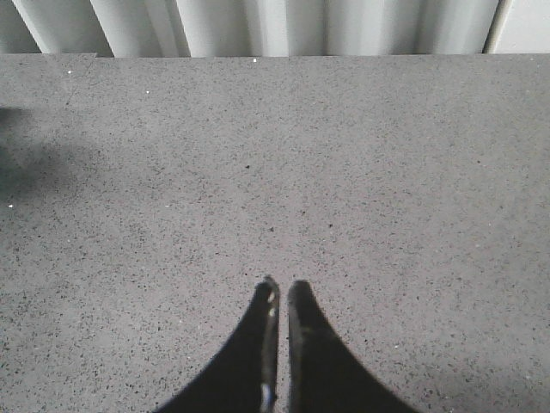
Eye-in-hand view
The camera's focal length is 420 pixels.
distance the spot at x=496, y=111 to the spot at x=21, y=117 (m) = 0.610
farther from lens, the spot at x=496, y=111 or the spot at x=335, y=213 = spot at x=496, y=111
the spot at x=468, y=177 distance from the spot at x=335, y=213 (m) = 0.148
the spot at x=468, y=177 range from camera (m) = 0.448
